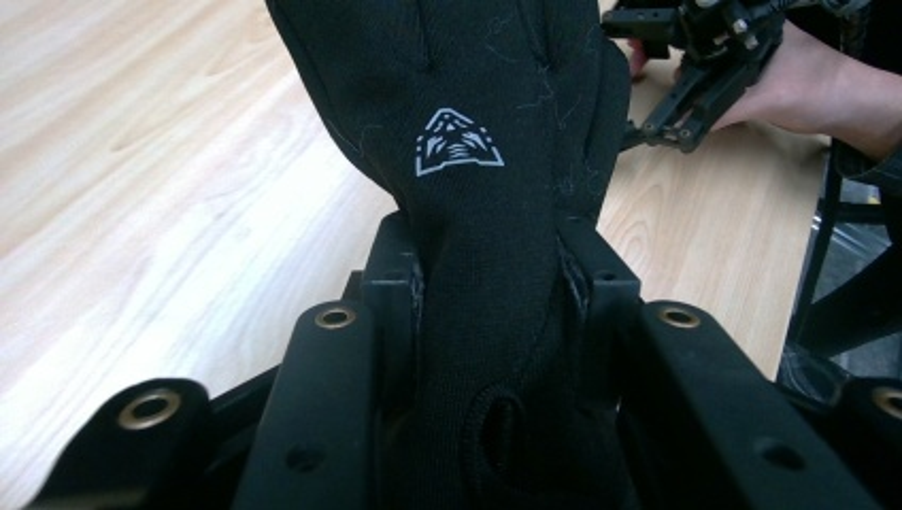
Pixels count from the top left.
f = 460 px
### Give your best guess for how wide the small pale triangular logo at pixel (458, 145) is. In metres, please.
0.015 metres.

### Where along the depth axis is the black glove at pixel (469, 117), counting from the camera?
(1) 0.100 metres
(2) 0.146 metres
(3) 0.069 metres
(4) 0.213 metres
(1)

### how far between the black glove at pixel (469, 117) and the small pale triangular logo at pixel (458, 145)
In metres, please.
0.007 metres.

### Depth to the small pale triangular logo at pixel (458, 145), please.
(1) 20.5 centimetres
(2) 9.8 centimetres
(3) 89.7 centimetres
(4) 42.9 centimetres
(2)

